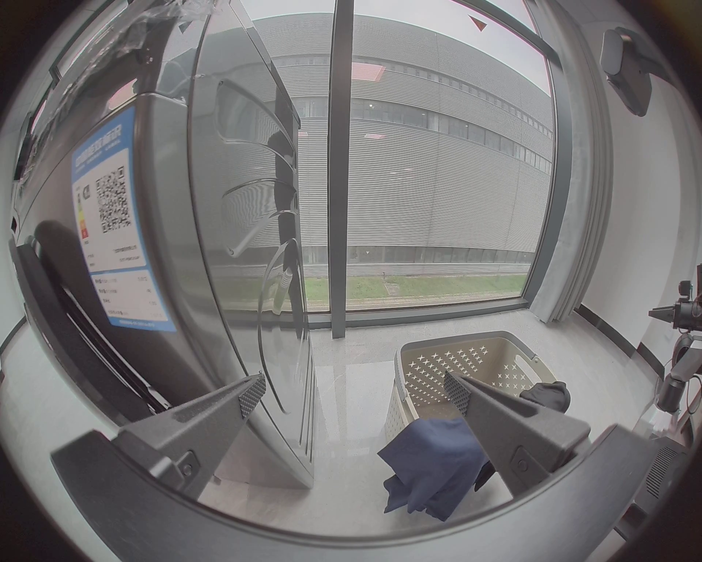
lens-to-basket at pixel [452, 366] distance: 19 in.
point [462, 307] vs the door at pixel [249, 256] closest: The door at pixel [249, 256].
point [367, 180] distance from viewpoint: 30 in.
camera distance point [413, 262] minus point [193, 353]: 35 in.
